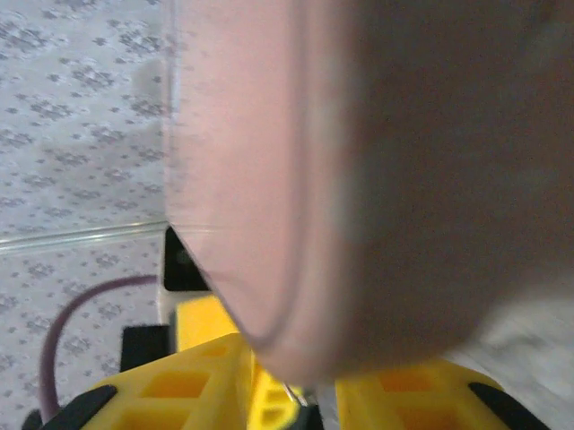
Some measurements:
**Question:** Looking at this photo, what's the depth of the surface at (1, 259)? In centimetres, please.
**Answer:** 73.9 cm

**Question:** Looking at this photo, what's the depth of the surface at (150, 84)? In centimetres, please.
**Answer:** 50.8 cm

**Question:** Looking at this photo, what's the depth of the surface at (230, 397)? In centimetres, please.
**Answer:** 6.6 cm

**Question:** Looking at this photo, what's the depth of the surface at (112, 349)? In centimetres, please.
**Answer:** 71.4 cm

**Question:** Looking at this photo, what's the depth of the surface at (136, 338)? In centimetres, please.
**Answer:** 17.3 cm

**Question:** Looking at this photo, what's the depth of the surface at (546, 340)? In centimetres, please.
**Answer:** 10.8 cm

